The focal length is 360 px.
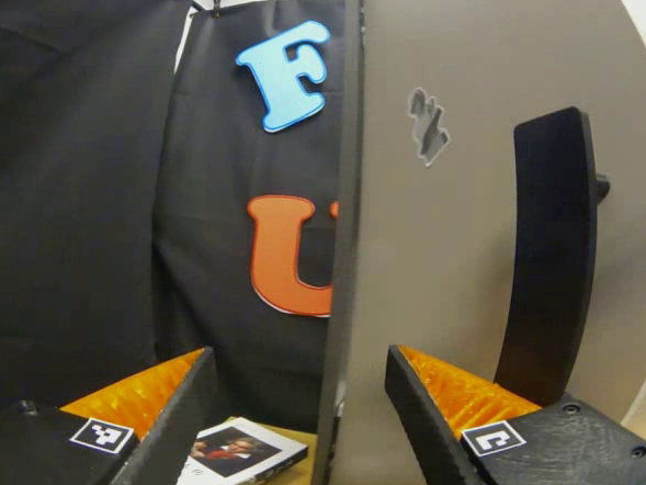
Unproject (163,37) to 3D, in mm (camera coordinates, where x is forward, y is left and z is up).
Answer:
(711, 428, 604)

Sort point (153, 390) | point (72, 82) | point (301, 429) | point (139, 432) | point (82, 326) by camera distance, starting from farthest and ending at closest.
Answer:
point (301, 429)
point (82, 326)
point (72, 82)
point (153, 390)
point (139, 432)

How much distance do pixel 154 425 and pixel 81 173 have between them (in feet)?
2.333

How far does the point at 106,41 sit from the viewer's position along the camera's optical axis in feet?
1.823

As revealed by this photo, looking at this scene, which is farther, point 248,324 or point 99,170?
point 248,324

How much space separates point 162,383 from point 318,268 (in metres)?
0.642

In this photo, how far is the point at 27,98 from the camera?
0.430m

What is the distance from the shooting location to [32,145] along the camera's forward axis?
0.468 metres

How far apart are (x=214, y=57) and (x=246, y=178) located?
0.424m

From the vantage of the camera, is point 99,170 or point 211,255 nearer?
point 99,170

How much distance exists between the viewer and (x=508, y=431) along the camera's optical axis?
0.073 meters

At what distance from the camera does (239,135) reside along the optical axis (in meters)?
0.793

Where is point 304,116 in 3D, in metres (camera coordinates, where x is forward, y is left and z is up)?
(0.770, 0.043, 0.332)

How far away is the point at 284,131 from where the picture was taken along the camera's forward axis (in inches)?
30.57

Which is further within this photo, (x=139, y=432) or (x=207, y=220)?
(x=207, y=220)

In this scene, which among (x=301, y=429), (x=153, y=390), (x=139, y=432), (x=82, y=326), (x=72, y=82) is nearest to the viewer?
(x=139, y=432)

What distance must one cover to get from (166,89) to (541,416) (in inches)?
38.30

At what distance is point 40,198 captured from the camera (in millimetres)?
505

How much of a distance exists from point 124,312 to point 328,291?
479 mm

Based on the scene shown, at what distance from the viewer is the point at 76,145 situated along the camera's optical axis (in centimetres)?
56.4

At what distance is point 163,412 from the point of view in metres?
0.088

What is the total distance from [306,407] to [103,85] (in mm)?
961

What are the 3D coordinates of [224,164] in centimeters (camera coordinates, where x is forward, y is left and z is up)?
(79.4, 23.7, 20.9)
